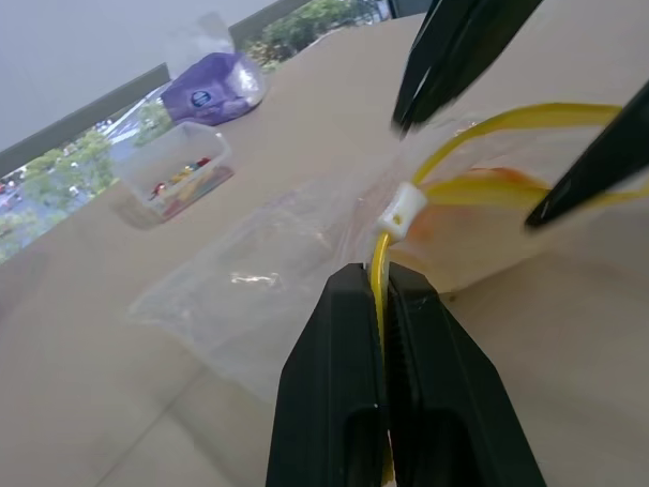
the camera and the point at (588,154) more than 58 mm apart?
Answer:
Yes.
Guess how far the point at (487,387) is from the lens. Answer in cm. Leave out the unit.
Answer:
6.2
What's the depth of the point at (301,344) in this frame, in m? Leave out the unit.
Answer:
0.071
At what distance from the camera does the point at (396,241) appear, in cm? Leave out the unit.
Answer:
9.1
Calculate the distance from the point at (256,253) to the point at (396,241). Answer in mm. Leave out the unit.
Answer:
172
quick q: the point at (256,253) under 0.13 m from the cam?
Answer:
No.
